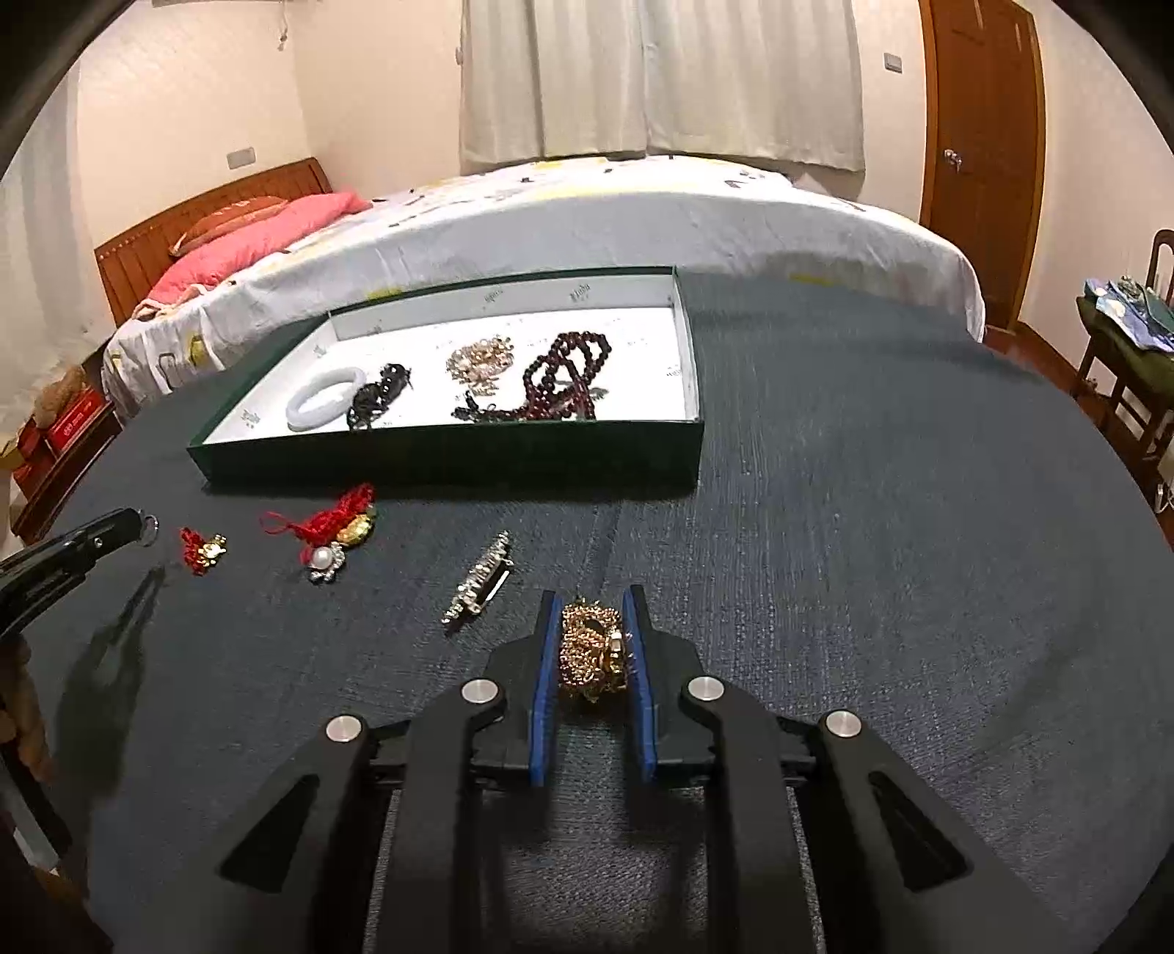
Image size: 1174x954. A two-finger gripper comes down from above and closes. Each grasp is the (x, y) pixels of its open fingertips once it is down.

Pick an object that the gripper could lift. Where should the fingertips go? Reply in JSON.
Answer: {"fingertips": [[450, 568], [517, 594]]}

